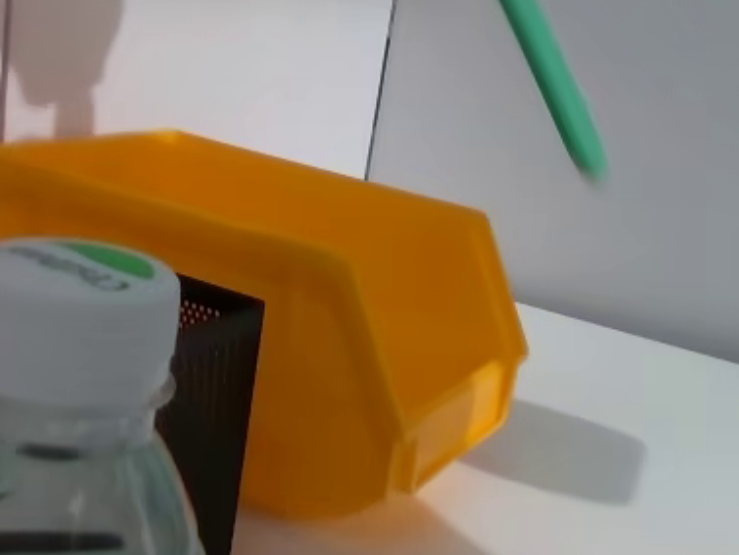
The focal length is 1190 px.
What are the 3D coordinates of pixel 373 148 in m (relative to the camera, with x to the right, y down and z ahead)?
(0.003, -0.099, 0.924)

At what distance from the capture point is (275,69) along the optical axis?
30.00 inches

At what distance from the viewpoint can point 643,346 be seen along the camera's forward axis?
0.82 meters

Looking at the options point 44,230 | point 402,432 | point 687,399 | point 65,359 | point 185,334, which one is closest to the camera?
point 65,359

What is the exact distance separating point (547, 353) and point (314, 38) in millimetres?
257

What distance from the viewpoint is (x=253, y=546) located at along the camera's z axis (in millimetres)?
471

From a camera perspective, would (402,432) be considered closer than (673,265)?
Yes

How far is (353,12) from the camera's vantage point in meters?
0.84

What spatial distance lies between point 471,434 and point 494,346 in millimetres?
50

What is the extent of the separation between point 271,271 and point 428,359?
0.437ft

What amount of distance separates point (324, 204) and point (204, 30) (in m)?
0.15

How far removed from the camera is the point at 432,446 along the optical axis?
0.48 metres

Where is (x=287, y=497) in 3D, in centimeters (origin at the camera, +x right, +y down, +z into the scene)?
(-3.4, 9.0, 48.8)

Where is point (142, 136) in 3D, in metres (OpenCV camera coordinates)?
(-0.113, -0.070, 0.610)

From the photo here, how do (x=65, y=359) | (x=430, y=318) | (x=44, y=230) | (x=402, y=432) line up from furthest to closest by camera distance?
(x=430, y=318) → (x=44, y=230) → (x=402, y=432) → (x=65, y=359)

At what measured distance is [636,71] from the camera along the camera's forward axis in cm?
83.4

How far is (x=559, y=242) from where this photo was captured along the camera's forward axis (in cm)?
88.1

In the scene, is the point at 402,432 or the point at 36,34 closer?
the point at 402,432

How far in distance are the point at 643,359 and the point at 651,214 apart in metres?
0.12

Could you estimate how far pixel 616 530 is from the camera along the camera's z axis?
534 millimetres

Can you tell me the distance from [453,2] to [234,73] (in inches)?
8.89

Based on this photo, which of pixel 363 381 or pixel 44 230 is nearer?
pixel 363 381

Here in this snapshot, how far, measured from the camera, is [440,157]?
35.61 inches
